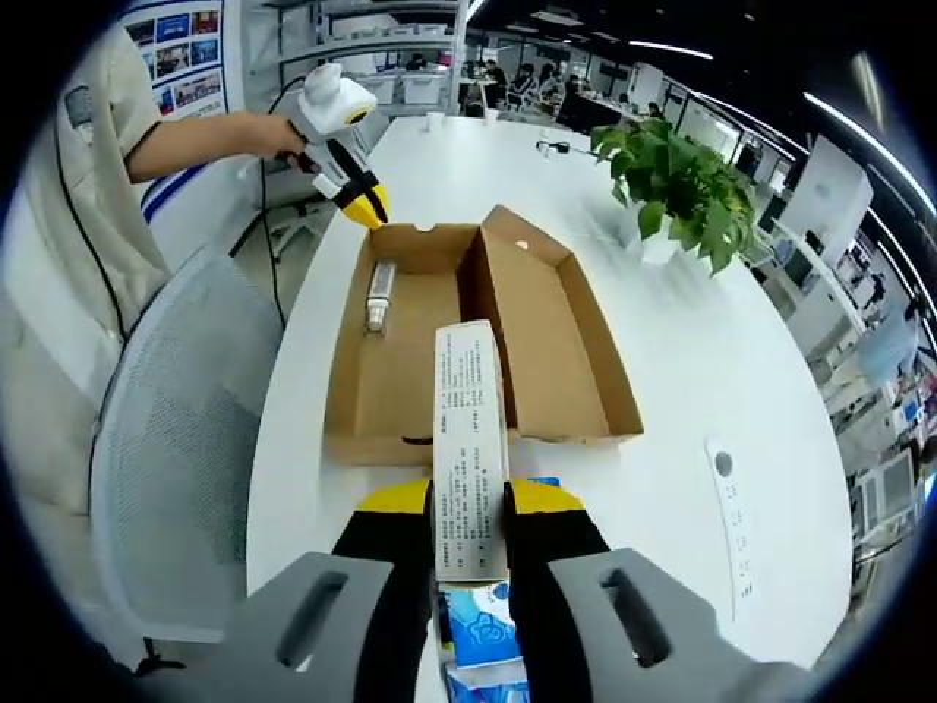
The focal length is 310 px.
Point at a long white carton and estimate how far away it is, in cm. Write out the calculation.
Position in the image: (470, 440)
Edges: (434, 456), (507, 456)
Span in the image = 507 - 434 = 73 px
True span ~ 2.9 cm
Distance = focal length * true span / span in the image = 310 * 2.9 / 73 = 12.3 cm
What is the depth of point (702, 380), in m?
0.388
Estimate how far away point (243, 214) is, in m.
1.593
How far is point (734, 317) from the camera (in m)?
0.501
